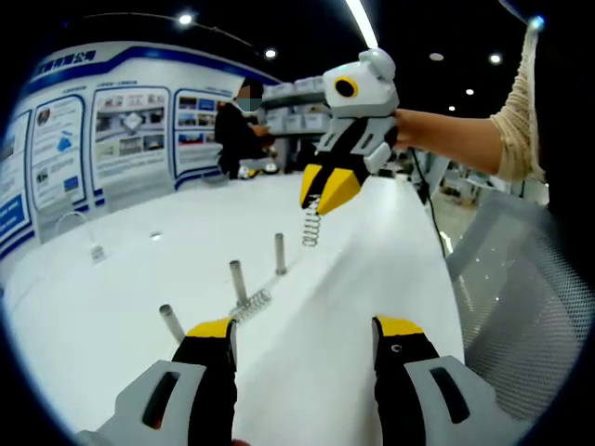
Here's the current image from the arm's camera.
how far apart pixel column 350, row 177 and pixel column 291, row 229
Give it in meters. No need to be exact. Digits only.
0.28
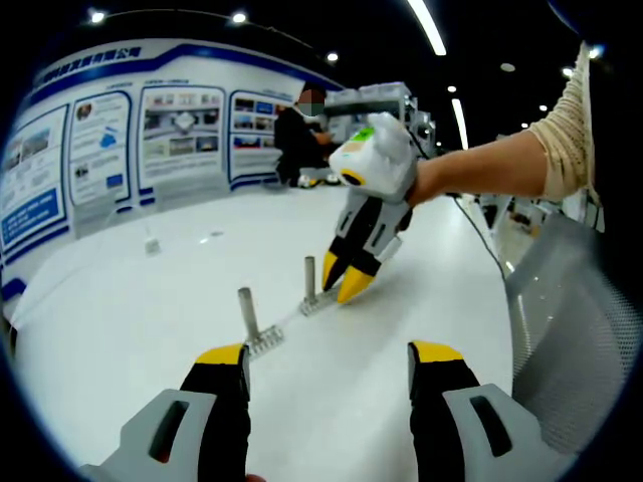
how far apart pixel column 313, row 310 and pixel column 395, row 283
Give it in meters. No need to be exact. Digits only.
0.13
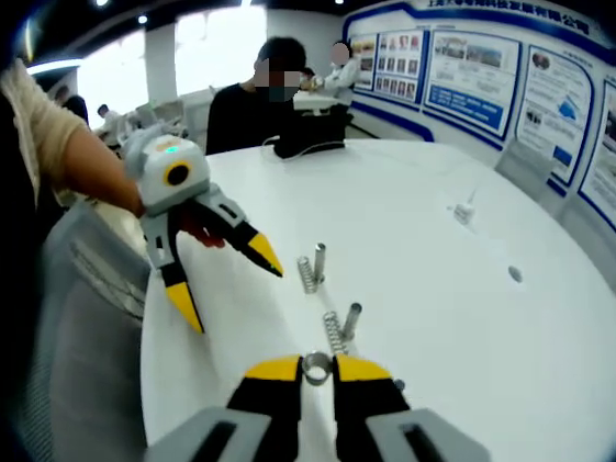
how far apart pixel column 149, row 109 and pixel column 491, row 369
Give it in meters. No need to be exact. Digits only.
3.02
